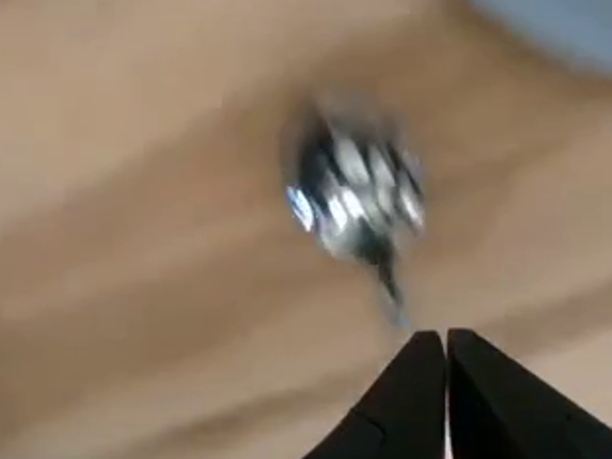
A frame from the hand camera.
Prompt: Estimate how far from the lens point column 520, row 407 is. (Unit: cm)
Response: It's roughly 7.2 cm from the lens.

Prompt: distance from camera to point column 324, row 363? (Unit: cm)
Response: Looks like 18.8 cm.

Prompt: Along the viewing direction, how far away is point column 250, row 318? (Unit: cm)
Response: Close to 18.5 cm.

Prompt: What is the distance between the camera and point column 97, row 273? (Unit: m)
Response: 0.186 m from the camera.

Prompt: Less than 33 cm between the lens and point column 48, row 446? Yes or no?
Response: Yes.

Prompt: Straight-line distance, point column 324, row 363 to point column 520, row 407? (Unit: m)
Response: Roughly 0.119 m in a straight line.

